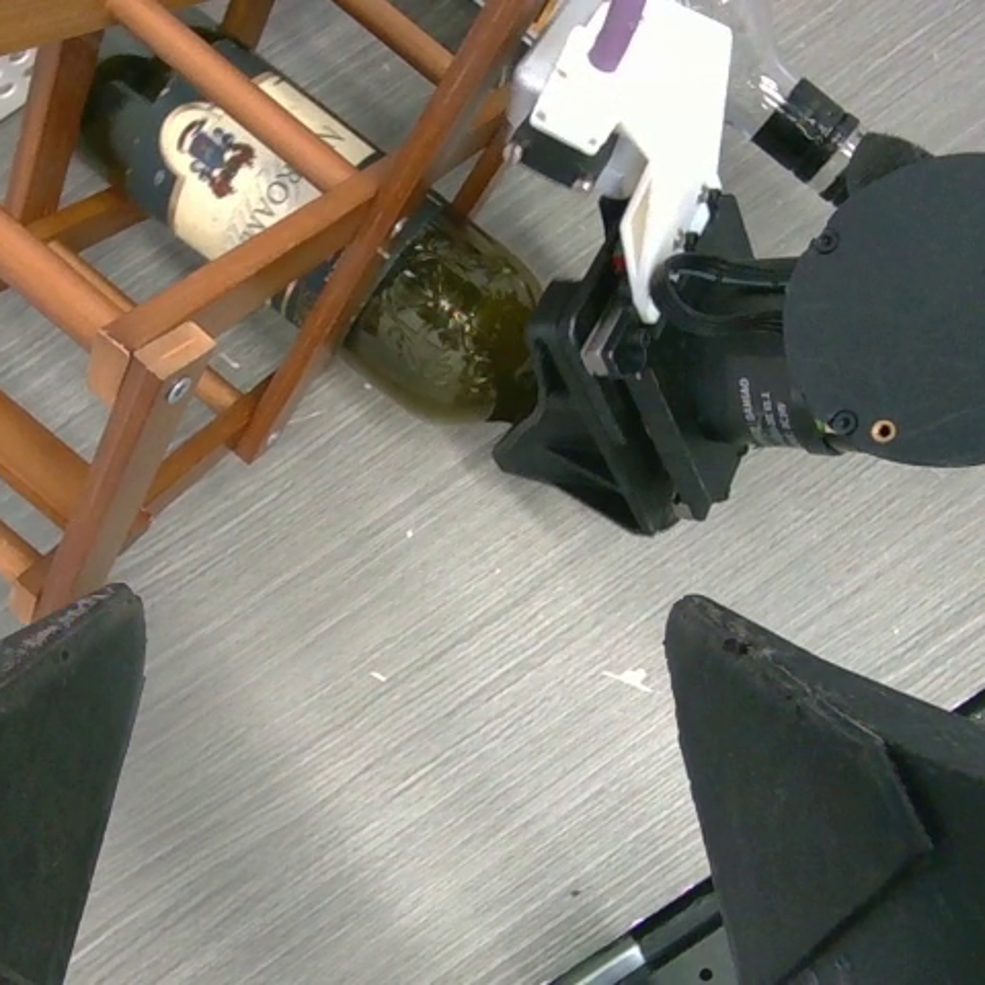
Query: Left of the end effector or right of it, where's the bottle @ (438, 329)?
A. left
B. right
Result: B.
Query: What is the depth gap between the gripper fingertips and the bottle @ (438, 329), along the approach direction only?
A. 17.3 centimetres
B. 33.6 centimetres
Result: A.
